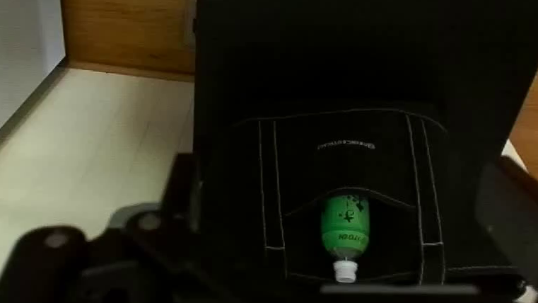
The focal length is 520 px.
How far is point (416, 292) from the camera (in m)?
0.10
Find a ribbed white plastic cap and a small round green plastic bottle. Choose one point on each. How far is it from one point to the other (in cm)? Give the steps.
Ribbed white plastic cap: pixel (346, 268), depth ≈ 66.7 cm
Small round green plastic bottle: pixel (346, 209), depth ≈ 69.3 cm
Gap in the image plane ≈ 7.1 cm
Depth gap = 69.3 − 66.7 = 2.6 cm
Total distance = √(gap in the image plane² + depth gap²) = √(7.1² + 2.6²) = 7.6 cm
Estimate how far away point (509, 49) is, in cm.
79.6
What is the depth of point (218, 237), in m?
0.72
